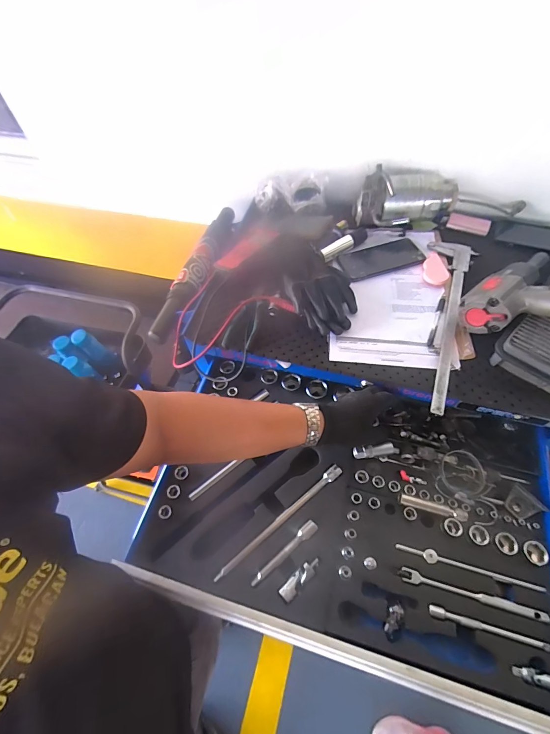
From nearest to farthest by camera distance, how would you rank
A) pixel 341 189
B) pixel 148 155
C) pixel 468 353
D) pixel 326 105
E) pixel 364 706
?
1. pixel 468 353
2. pixel 326 105
3. pixel 341 189
4. pixel 148 155
5. pixel 364 706

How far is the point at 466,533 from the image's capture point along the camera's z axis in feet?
1.54

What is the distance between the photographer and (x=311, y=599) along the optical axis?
43.0cm

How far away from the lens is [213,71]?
0.46m

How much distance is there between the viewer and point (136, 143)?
830mm

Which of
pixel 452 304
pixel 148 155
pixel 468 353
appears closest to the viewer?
pixel 468 353

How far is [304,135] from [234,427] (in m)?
0.69

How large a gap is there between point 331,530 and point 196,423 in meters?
0.26

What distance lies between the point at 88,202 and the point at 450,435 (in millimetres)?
1419

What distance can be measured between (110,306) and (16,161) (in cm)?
80.1

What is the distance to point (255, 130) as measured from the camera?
0.69 meters

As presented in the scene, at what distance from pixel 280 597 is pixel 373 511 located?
18.3 centimetres

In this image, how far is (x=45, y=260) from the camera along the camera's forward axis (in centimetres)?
138.4

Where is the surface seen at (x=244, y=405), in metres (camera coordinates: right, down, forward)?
(-0.043, 0.056, 0.448)

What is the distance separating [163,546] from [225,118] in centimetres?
76.8

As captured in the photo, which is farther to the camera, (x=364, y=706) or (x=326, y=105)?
(x=364, y=706)

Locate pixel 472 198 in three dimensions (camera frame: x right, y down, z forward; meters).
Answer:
(0.409, -0.346, 0.694)

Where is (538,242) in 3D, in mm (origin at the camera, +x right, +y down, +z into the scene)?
(557, -260, 708)

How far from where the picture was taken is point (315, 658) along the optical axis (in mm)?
1073

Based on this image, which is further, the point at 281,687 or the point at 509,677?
the point at 281,687

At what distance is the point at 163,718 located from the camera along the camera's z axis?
357 mm

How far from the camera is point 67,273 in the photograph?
4.681 ft

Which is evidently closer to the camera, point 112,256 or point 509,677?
point 509,677
